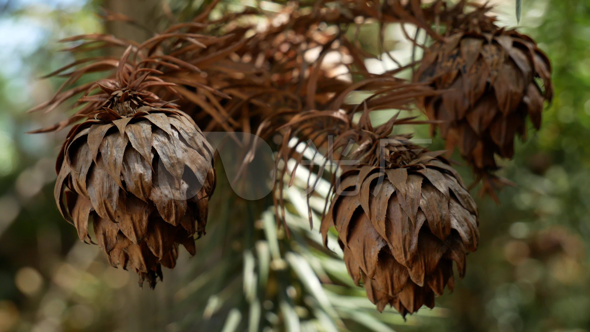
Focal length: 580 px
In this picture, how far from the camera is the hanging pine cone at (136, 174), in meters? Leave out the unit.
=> 0.11
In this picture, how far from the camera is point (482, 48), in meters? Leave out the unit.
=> 0.15
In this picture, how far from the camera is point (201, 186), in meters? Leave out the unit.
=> 0.12
